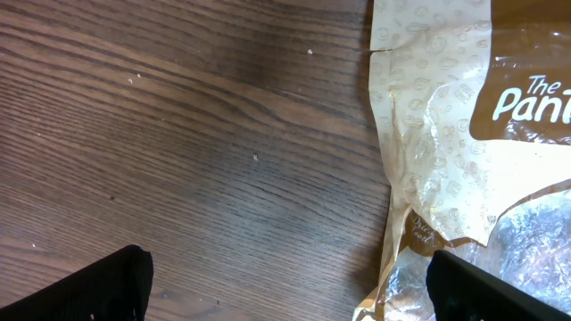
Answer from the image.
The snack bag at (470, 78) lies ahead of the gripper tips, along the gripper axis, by 4.4 cm.
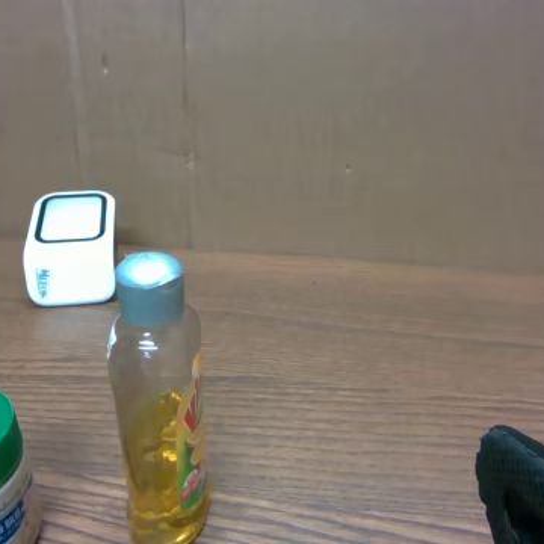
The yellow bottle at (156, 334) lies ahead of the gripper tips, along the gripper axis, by 12.0 cm.
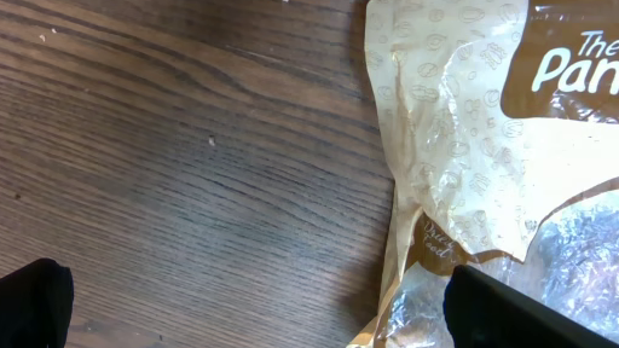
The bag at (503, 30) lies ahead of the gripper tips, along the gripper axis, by 4.4 cm.
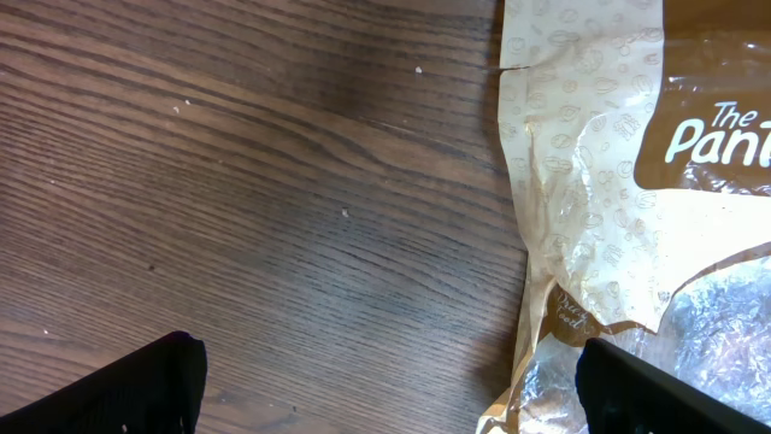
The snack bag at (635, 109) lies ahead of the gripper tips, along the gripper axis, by 4.4 cm.
